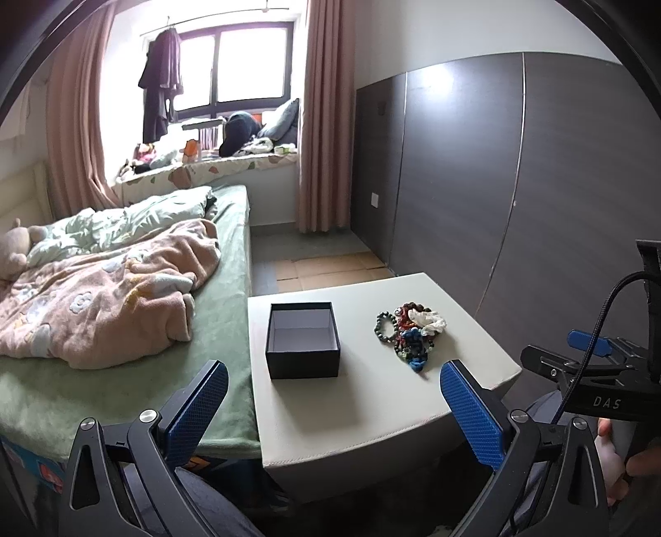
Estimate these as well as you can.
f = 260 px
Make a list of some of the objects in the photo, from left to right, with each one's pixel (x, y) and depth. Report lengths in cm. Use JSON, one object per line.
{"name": "bed", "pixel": [132, 189], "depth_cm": 138.4}
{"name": "grey pillow", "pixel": [285, 116], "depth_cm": 170.2}
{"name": "black open box", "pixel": [303, 341], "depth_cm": 42.1}
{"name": "pink curtain", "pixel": [326, 148], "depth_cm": 157.3}
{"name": "white scrunchie", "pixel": [431, 323], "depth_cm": 43.8}

